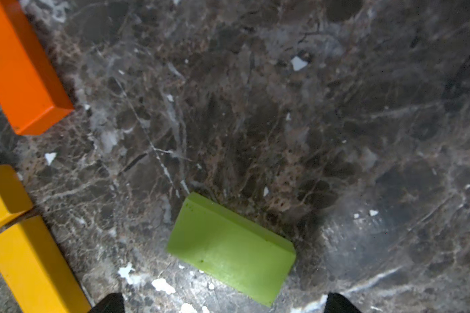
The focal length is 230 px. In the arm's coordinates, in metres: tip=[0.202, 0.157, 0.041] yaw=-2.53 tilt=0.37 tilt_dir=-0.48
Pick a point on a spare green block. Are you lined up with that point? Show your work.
Spare green block: at (230, 248)
Going straight down, the gripper lands at: (232, 271)
Offset right in the image: about -0.001 m
Offset up in the image: about 0.011 m
Image right, in the arm's axes = (cos(yaw), sin(yaw)) = (cos(-2.53), sin(-2.53)) = (-0.819, -0.574)
Image up, in the arm's axes = (-sin(yaw), cos(yaw)) = (0.574, -0.819)
Move = offset right * image right + offset up * image up = -0.001 * (-0.819, -0.574) + 0.011 * (0.574, -0.819) = (0.007, -0.008) m
Target = tip + move = (0.202, 0.157) + (0.007, -0.008) = (0.209, 0.149) m
Distance to move = sqrt(0.007^2 + (-0.008)^2) = 0.011 m
Lined up (within 0.02 m)? 0.011 < 0.02, so yes
